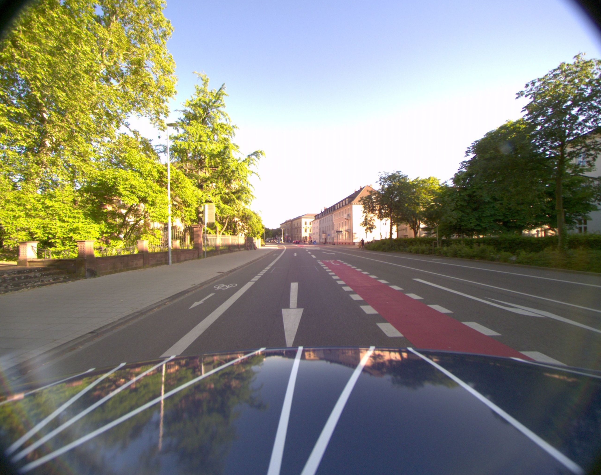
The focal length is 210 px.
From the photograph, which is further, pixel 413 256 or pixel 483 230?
pixel 483 230

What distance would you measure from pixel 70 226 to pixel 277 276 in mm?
10942

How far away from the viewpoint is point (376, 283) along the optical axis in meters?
7.64

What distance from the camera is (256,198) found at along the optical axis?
35.3 meters

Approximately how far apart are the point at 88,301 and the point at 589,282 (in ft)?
54.1

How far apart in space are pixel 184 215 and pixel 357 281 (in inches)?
525

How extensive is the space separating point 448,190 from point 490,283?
2131 centimetres

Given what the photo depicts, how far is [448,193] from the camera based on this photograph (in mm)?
24159

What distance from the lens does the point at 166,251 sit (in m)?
15.7

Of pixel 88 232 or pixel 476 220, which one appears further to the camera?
pixel 476 220

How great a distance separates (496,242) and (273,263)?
19926mm

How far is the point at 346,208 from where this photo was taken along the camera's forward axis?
6131 centimetres

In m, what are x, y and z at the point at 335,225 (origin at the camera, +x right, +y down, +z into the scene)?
(12.16, -4.13, 72.40)

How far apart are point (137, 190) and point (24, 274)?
17.6 feet

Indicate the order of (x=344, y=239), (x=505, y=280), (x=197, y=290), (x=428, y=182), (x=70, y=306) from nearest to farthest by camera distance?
1. (x=70, y=306)
2. (x=197, y=290)
3. (x=505, y=280)
4. (x=428, y=182)
5. (x=344, y=239)

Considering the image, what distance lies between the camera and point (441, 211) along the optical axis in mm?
18183

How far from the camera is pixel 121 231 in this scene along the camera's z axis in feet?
43.5

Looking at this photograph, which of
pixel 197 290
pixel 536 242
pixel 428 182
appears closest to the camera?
pixel 197 290

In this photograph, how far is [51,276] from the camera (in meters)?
7.75

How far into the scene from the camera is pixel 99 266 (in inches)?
344

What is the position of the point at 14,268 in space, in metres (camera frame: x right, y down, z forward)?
(-11.72, 1.27, 8.73)

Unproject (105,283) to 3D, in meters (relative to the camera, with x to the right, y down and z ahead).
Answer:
(-7.41, 1.73, 8.06)
